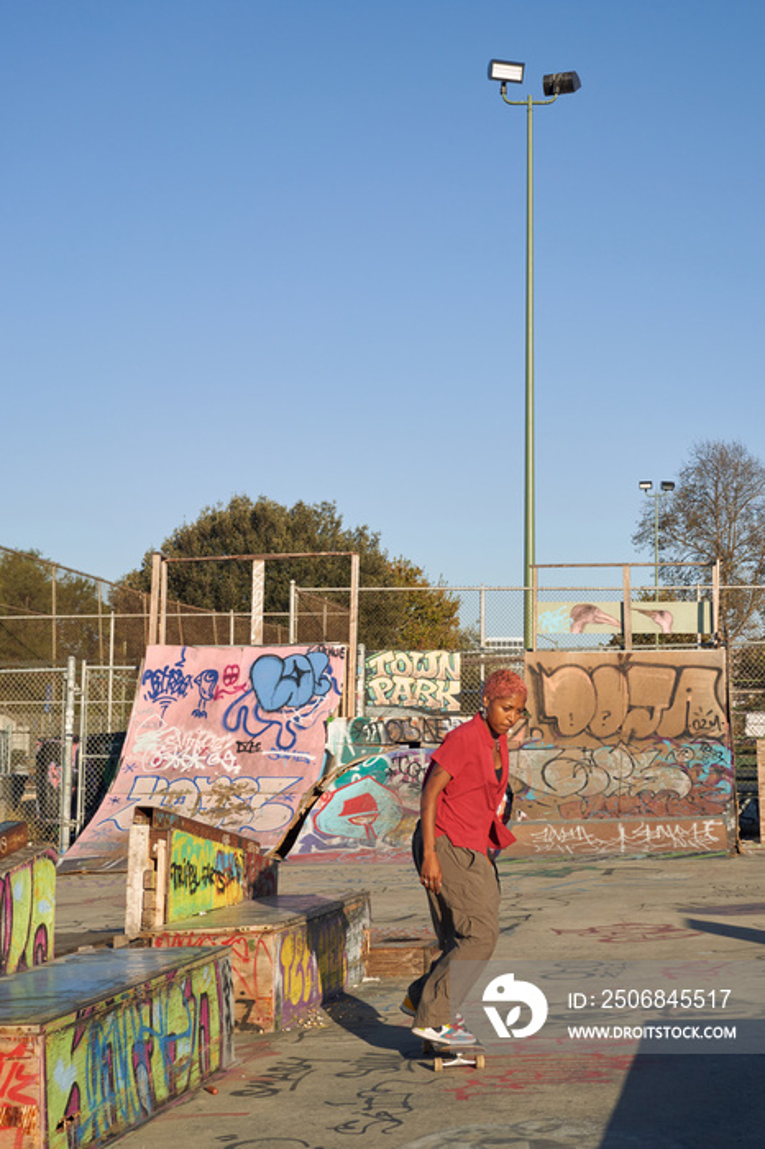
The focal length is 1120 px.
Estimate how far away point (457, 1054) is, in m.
4.871
